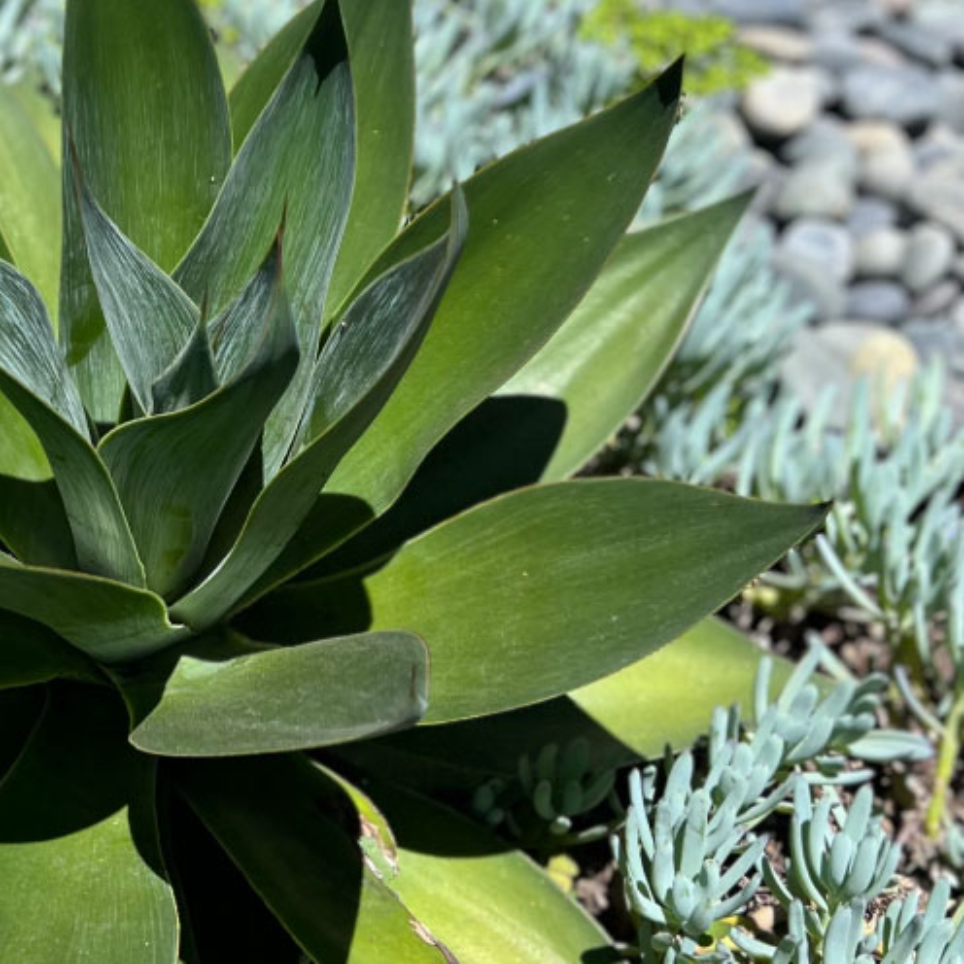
Prompt: I need the length of the river rock at (891, 94).
Response: 0.3 feet

Prompt: The river rock at (891, 94) — depth?
Response: 6.1 feet

Prompt: Checking: how far is the yellow-green foliage at (661, 30) from my camera right now?
Response: 5.5 feet

Prompt: what is distance of the broad green leaf at (131, 105) to the camera
Response: 3.4 feet

